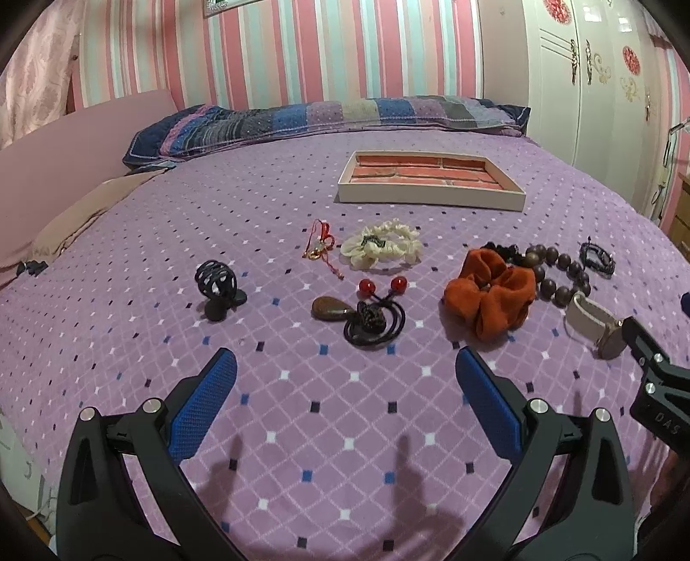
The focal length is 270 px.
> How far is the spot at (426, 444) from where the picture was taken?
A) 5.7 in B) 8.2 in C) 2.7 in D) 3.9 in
A
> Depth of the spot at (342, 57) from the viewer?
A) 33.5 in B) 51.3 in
B
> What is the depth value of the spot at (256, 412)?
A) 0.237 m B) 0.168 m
B
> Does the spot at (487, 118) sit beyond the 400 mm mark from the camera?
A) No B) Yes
B
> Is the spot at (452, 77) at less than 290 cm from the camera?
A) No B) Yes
B
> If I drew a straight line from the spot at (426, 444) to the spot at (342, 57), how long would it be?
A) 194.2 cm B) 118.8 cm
A
